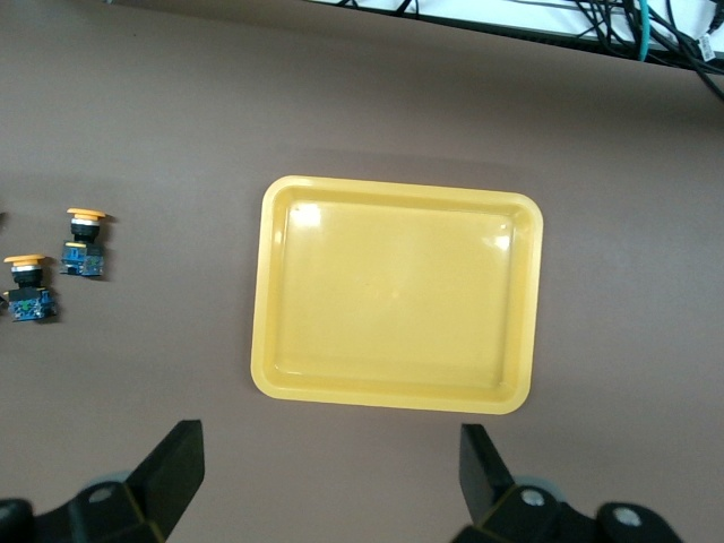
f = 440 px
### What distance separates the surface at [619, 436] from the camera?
Maybe 546 millimeters.

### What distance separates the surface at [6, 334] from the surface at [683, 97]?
~902 millimeters

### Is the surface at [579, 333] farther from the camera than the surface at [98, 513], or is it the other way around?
That would be the surface at [579, 333].

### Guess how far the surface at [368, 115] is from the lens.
Close to 545 millimeters.

